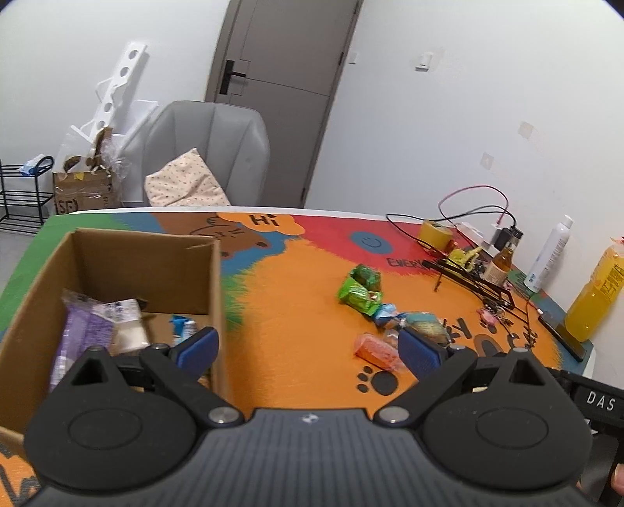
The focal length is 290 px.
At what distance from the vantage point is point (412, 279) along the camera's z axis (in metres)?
0.513

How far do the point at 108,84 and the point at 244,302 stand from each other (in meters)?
1.786

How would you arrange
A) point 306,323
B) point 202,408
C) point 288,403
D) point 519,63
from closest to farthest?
point 202,408 < point 288,403 < point 306,323 < point 519,63

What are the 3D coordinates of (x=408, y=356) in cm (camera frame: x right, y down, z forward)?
(4.5, 4.3, 12.1)

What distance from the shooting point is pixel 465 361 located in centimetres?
8.3

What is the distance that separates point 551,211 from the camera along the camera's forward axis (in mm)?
667

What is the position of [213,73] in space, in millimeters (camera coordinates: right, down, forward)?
(-611, -1189, 1495)

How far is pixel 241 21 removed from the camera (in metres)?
1.335

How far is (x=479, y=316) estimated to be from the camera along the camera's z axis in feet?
1.520

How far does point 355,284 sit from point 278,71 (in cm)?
181.2

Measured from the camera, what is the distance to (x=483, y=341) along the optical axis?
40.4 cm

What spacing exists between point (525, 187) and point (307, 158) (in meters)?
1.639

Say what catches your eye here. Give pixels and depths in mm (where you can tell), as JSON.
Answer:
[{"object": "grey chair", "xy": [211, 148], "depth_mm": 1014}, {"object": "orange juice bottle", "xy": [593, 293]}, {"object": "purple packet", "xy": [80, 335], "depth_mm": 164}, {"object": "open cardboard box", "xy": [213, 281], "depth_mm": 231}]

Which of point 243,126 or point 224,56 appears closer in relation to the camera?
point 243,126

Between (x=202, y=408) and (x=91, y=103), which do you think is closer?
(x=202, y=408)

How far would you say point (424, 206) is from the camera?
119.0 cm

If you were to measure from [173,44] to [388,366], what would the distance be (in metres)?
1.982

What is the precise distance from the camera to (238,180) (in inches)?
40.90
